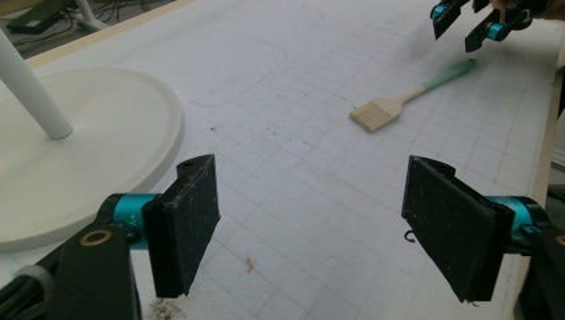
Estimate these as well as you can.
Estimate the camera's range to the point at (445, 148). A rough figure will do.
Looks like 26 centimetres.
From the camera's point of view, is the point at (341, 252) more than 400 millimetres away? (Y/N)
N
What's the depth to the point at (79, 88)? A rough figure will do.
I'd say 29 centimetres.
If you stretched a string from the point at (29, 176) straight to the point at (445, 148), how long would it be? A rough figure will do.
Around 35 centimetres.
